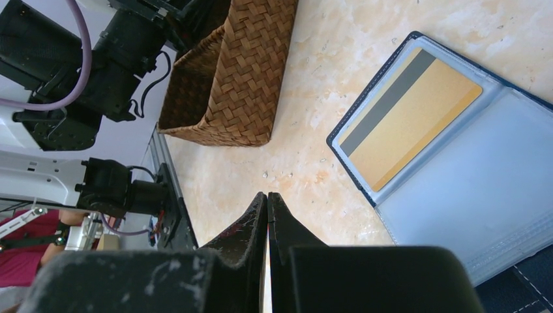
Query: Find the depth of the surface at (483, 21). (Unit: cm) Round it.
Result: That's 16 cm.
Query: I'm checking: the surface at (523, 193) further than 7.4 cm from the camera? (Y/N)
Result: Y.
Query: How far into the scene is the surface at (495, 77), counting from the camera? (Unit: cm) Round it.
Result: Around 15 cm.
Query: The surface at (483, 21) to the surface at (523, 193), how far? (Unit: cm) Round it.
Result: Roughly 11 cm.
